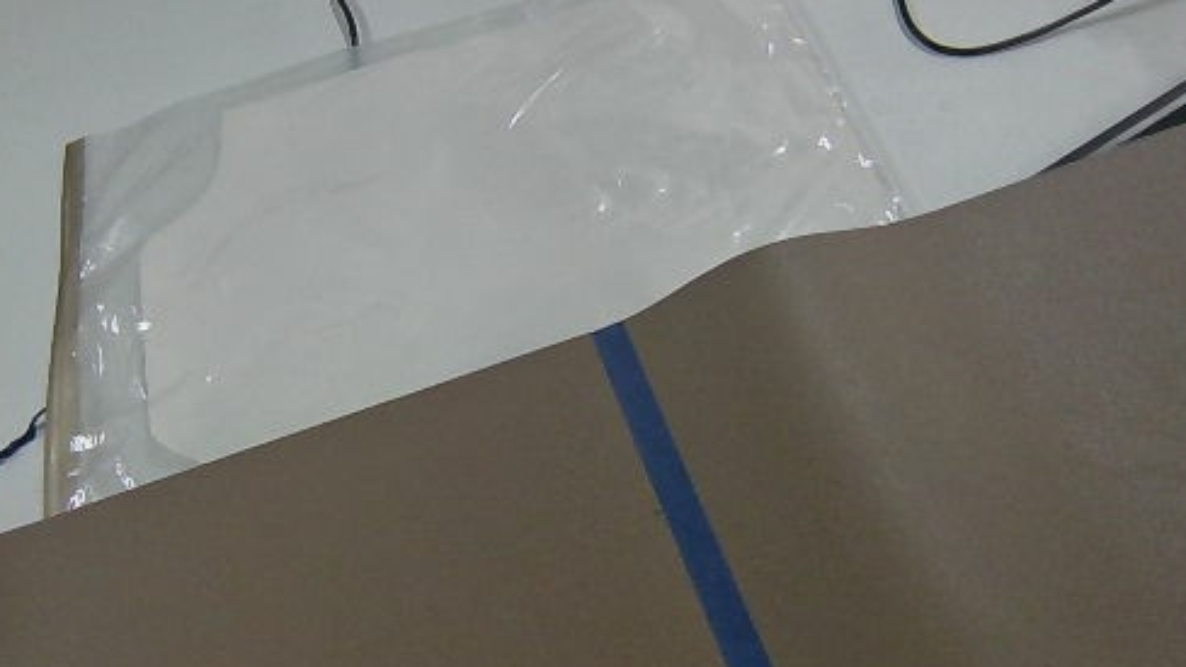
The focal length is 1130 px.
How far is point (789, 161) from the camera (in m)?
0.50
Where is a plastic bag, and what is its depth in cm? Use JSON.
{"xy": [340, 234], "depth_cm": 52.2}
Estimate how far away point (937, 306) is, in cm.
31.8
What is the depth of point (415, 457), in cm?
32.7
